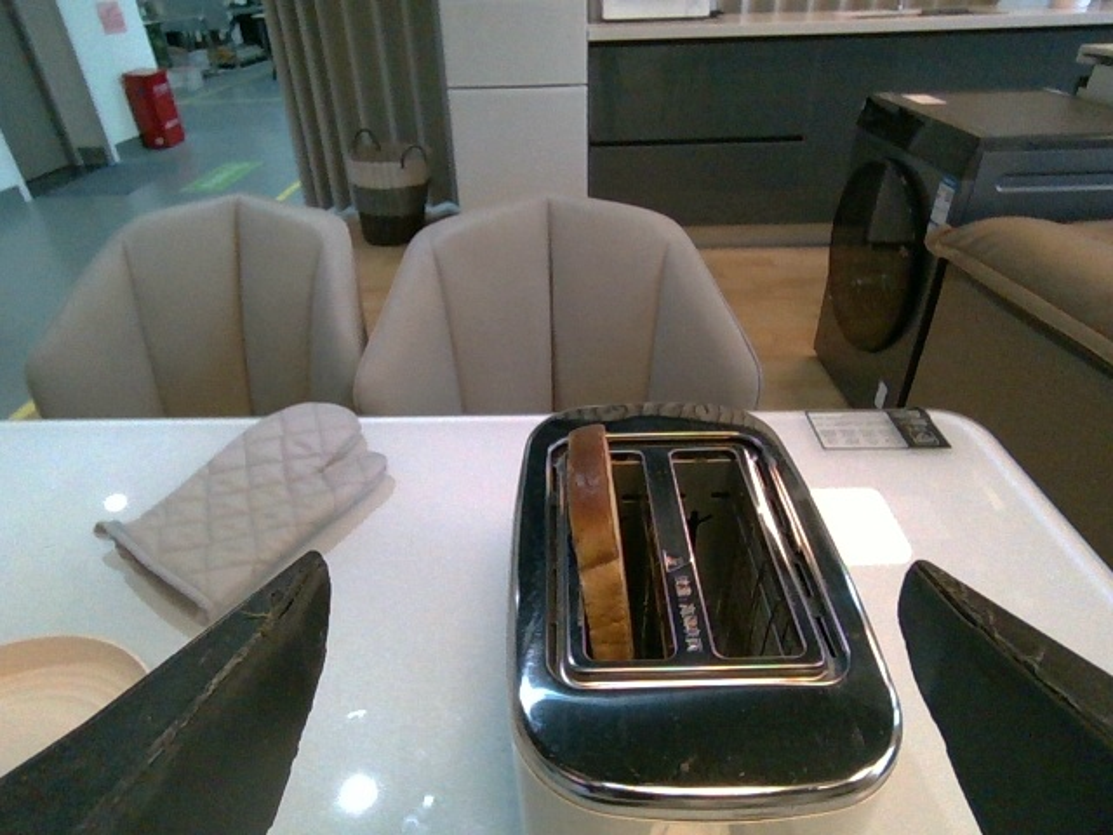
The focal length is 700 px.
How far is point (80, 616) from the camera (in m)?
0.542
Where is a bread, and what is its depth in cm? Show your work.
Pixel: (597, 540)
Endpoints: (573, 547), (621, 541)
Apparent size = √((621 - 573)² + (547 - 541)²) = 48 px
Physical size ≈ 2.1 cm
Depth = focal length · physical size / apparent size = 700 · 2.1 / 48 = 30.6 cm
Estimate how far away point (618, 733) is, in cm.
25.0
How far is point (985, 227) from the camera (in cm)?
146.1
